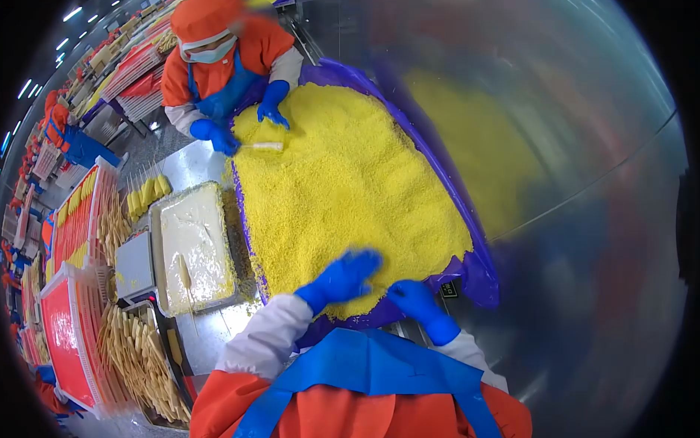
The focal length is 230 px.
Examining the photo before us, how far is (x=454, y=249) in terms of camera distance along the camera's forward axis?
578mm

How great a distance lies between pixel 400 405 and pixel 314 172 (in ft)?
1.906

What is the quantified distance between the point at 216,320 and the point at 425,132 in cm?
88.7

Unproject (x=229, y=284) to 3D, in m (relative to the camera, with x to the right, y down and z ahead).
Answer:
(-0.328, 0.176, 0.548)

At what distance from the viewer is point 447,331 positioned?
1.345ft

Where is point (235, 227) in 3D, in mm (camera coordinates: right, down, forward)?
(-365, 25, 671)

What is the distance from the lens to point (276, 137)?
0.695m

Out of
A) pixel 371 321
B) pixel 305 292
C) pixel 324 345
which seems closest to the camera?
pixel 324 345

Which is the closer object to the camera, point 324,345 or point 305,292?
point 324,345

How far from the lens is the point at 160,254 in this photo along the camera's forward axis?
0.549 m

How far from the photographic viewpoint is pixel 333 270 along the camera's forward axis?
1.689 feet

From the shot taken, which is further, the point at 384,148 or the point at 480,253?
the point at 384,148

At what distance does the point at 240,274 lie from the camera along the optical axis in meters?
0.614

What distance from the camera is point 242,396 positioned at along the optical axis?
197 millimetres

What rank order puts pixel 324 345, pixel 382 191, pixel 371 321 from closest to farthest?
pixel 324 345 < pixel 371 321 < pixel 382 191

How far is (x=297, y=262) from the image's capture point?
0.596 metres

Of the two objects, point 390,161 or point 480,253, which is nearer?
point 480,253

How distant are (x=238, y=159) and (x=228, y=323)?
525 millimetres

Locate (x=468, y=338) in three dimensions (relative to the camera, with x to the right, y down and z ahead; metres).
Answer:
(0.252, 0.251, 0.391)

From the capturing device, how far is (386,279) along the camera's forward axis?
561 mm

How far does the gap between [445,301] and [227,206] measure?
92.8cm

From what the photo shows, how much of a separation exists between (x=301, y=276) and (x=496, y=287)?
0.532 metres

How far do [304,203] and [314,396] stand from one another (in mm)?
484
